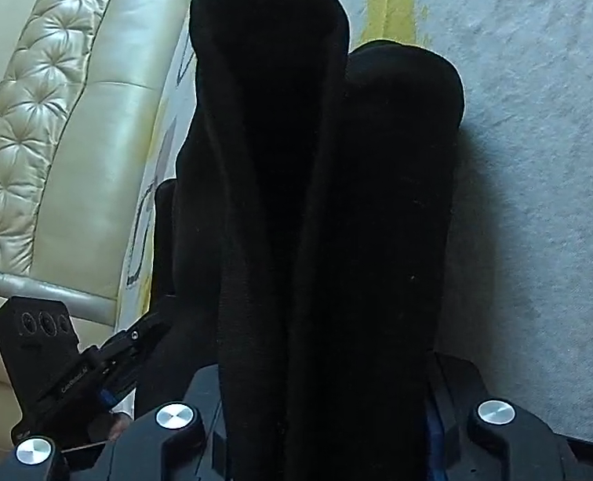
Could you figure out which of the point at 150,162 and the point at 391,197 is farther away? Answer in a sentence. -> Comparing the point at 150,162 with the point at 391,197, the object at greater depth is the point at 150,162.
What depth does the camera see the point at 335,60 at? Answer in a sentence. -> Along the camera's viewing axis, the point at 335,60 is 8.5cm out.
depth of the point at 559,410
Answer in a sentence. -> The point at 559,410 appears at a camera distance of 7.5cm.
